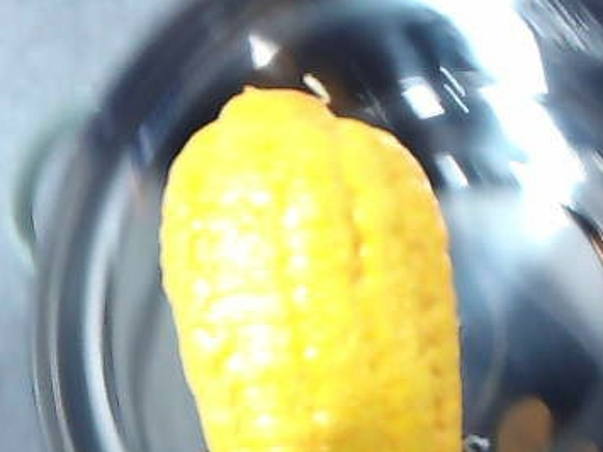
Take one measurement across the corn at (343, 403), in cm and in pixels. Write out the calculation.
Real size: about 3.7 cm
Endpoints: (201, 415), (460, 395)
Size in pixels = sqrt((460 - 201)^2 + (415 - 395)^2) = 260 px
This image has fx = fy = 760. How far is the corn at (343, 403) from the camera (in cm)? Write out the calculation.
Distance = focal length * real size / size in pixels = 760 * 3.7 / 260 = 10.8 cm
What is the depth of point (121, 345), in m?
0.260
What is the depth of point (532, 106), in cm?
29.4
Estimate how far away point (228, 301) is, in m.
0.100
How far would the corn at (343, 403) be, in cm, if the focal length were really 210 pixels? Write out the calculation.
Distance = focal length * real size / size in pixels = 210 * 3.7 / 260 = 3.0 cm
